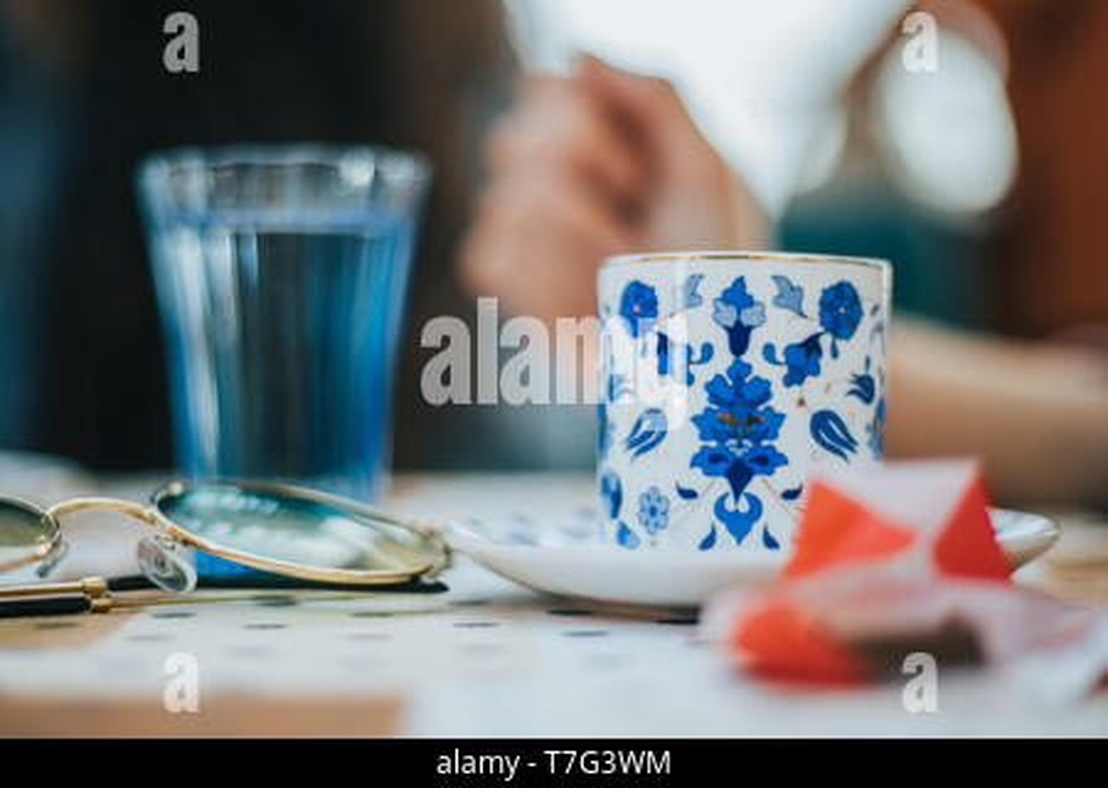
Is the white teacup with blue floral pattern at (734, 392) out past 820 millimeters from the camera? no
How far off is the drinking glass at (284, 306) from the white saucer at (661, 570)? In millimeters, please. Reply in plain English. Measured point to point, the white saucer at (661, 570) and the drinking glass at (284, 306) are 178 millimeters apart.
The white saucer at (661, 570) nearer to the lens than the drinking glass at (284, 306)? yes
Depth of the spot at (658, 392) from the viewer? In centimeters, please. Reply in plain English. The depth of the spot at (658, 392) is 37.5 centimeters.
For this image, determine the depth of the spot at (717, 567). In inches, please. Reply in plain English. Looking through the camera, the spot at (717, 567) is about 13.3 inches away.
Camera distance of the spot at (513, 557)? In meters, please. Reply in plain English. The spot at (513, 557) has a depth from the camera of 0.357 meters.
